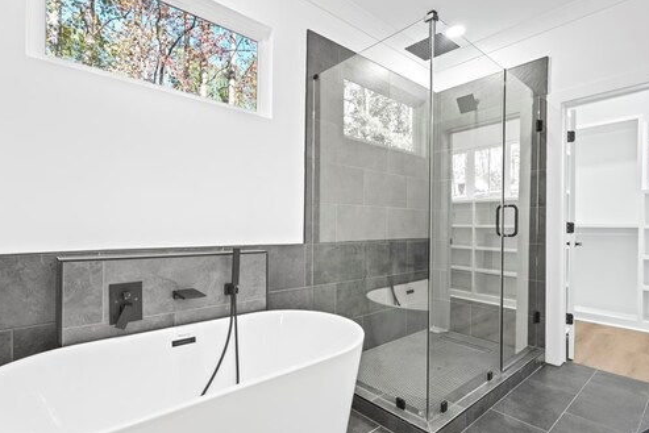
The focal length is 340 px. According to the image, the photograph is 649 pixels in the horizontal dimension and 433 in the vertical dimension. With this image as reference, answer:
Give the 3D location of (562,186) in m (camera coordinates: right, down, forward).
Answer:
(1.80, -0.23, 2.61)

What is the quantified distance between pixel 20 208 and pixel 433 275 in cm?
229

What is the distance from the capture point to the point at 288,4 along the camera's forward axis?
2291mm

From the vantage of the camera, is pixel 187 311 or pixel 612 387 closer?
pixel 187 311

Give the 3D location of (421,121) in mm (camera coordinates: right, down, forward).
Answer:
(668, -649, 2375)

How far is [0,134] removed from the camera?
1.33 meters

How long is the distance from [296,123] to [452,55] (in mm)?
1102

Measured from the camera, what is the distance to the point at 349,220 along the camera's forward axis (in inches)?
98.4

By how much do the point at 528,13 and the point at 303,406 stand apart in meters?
3.10

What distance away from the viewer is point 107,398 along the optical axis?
1.37 metres

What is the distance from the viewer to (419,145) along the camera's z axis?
2392 mm

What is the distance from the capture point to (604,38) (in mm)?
2466

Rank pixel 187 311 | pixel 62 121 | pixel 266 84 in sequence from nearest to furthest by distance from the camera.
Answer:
pixel 62 121 < pixel 187 311 < pixel 266 84

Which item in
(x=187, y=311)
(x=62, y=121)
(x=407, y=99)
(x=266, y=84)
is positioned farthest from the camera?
(x=407, y=99)

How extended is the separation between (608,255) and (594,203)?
61cm

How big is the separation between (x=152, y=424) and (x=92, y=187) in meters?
1.11

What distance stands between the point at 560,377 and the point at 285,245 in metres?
2.17

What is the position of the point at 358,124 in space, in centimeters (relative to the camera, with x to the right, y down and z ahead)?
(25, -68, 255)

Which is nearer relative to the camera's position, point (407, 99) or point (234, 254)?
point (234, 254)

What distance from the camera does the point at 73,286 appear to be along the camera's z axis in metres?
1.43

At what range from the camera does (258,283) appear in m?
2.01

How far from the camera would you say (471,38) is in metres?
3.00

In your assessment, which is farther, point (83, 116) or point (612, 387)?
point (612, 387)
